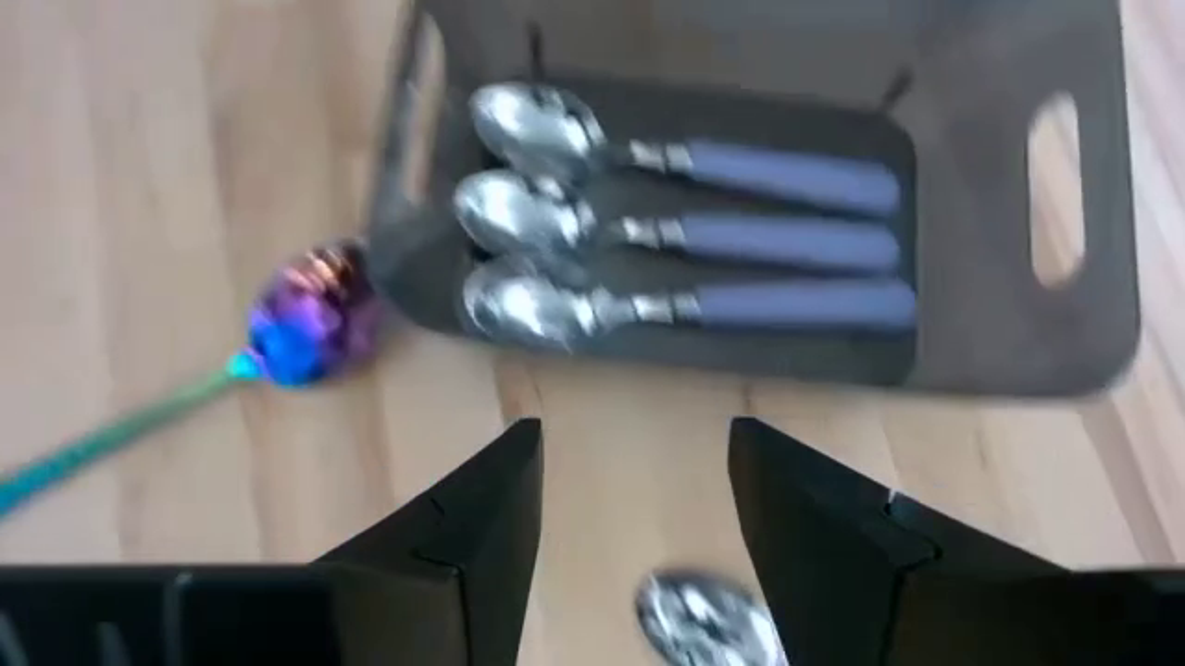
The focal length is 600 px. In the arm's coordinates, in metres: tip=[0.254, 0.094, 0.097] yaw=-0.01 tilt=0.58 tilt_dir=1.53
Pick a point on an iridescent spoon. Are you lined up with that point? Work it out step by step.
Iridescent spoon: pixel (315, 313)
Spot straight below the gripper: (612, 454)
Offset right in the image ≈ -0.099 m
Offset up in the image ≈ 0.045 m
Image right, in the arm's axes = (cos(yaw), sin(yaw)) = (cos(-0.01), sin(-0.01)) = (1.000, -0.010)
Image up, in the arm's axes = (-sin(yaw), cos(yaw)) = (0.010, 1.000)
Move = offset right × image right + offset up × image up = -0.099 × (1.000, -0.010) + 0.045 × (0.010, 1.000) = (-0.099, 0.046) m
Target = tip + move = (0.254, 0.094) + (-0.099, 0.046) = (0.155, 0.140) m
Length of the move = √((-0.099)² + 0.046²) = 0.109 m
Lined up (within 0.02 m)? 0.109 ≥ 0.02, so no
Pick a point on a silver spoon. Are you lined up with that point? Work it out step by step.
Silver spoon: pixel (537, 126)
Spot straight below the gripper: (612, 454)
Offset right in the image ≈ -0.028 m
Offset up in the image ≈ 0.118 m
Image right, in the arm's axes = (cos(yaw), sin(yaw)) = (cos(-0.01), sin(-0.01)) = (1.000, -0.010)
Image up, in the arm's axes = (-sin(yaw), cos(yaw)) = (0.010, 1.000)
Move = offset right × image right + offset up × image up = -0.028 × (1.000, -0.010) + 0.118 × (0.010, 1.000) = (-0.027, 0.118) m
Target = tip + move = (0.254, 0.094) + (-0.027, 0.118) = (0.227, 0.212) m
Length of the move = √((-0.027)² + 0.118²) = 0.121 m
Lined up (within 0.02 m)? 0.121 ≥ 0.02, so no
